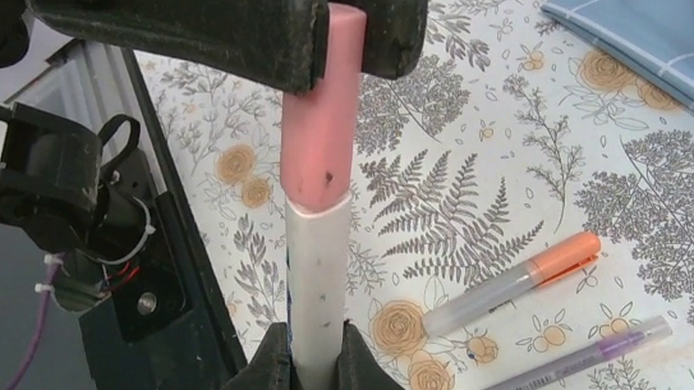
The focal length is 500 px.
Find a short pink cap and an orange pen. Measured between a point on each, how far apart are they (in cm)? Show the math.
Short pink cap: at (320, 117), depth ≈ 7.9 cm
Orange pen: at (559, 261), depth ≈ 30.5 cm
Difference across the image ≈ 14.6 cm
Depth difference = 30.5 - 7.9 = 22.6 cm
Distance = √(difference across the image² + depth difference²) = √(14.6² + 22.6²) = 26.9 cm
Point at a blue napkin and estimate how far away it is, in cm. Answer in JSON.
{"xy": [667, 31], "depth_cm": 33.9}
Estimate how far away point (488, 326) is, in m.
0.33
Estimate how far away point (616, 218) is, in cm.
31.9
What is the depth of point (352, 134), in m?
0.09
